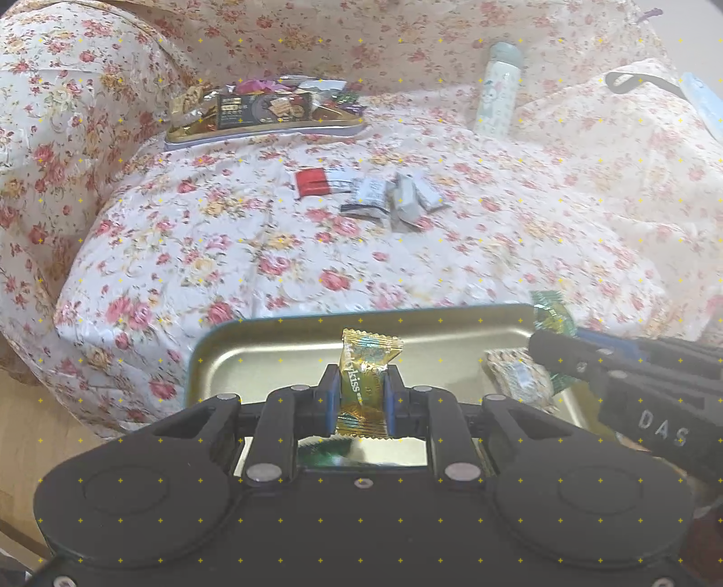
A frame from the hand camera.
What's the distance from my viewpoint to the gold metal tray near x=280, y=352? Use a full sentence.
In this image, the depth of the gold metal tray near x=280, y=352 is roughly 25.4 centimetres.
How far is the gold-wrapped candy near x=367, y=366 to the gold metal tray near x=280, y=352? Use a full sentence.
The gold-wrapped candy near x=367, y=366 and the gold metal tray near x=280, y=352 sit about 13.2 centimetres from each other.
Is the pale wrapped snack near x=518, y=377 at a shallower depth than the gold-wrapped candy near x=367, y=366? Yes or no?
no
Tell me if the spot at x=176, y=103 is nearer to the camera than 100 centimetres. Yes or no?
yes
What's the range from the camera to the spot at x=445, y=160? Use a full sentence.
The spot at x=445, y=160 is at a depth of 44.9 centimetres.
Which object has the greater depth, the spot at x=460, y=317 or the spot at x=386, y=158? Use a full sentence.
Given the spot at x=460, y=317 and the spot at x=386, y=158, the farther one from the lens is the spot at x=386, y=158.
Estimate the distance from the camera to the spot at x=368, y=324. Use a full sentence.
The distance between the lens and the spot at x=368, y=324 is 26.1 centimetres.
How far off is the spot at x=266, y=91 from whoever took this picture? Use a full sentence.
The estimated depth of the spot at x=266, y=91 from the camera is 44.5 centimetres.
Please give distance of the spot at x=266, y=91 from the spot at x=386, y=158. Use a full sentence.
The real-world distance between the spot at x=266, y=91 and the spot at x=386, y=158 is approximately 23.0 centimetres.
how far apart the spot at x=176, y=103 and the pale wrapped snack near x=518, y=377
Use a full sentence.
As the crow flies, the spot at x=176, y=103 to the pale wrapped snack near x=518, y=377 is 55.6 centimetres.
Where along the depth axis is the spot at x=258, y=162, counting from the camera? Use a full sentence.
The estimated depth of the spot at x=258, y=162 from the camera is 39.7 centimetres.
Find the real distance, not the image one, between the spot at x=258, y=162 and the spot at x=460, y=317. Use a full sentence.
The spot at x=258, y=162 and the spot at x=460, y=317 are 31.4 centimetres apart.
